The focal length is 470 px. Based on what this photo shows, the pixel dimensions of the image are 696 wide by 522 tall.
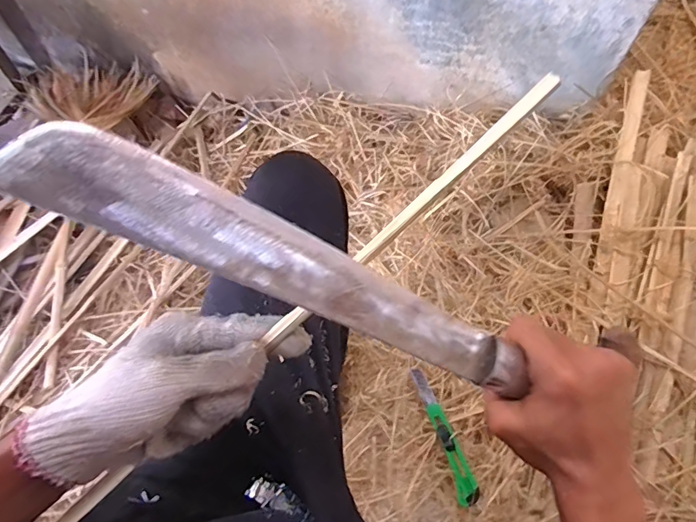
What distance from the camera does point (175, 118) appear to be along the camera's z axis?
3.658 feet

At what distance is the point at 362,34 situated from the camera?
0.861 meters

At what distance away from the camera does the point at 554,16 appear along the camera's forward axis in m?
0.755

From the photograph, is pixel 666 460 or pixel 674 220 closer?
pixel 666 460

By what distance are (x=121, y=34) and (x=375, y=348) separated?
2.667 feet

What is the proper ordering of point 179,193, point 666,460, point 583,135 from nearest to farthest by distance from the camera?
1. point 179,193
2. point 666,460
3. point 583,135

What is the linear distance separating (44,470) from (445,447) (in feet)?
1.698

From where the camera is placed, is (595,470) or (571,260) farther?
(571,260)

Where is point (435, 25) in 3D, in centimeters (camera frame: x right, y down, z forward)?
(15.3, -41.1, 81.5)

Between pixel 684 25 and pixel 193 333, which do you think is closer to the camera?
pixel 193 333

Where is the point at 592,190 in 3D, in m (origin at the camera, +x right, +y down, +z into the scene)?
(0.452, -0.131, 0.842)

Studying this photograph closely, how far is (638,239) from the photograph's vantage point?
76.8cm

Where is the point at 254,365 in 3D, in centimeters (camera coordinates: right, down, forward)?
(-5.6, 6.4, 29.6)

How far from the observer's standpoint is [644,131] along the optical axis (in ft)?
2.816

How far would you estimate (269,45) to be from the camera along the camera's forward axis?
3.051 ft

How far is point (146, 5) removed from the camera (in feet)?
3.014

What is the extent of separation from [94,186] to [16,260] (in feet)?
2.980

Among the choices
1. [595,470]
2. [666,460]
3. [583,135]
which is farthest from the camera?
[583,135]

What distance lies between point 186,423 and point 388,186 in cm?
69.3

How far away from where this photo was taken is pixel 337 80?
0.985 m

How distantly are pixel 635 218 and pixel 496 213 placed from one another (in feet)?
0.774

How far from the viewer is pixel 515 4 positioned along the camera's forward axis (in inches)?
29.52

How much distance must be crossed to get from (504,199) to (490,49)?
0.274 metres
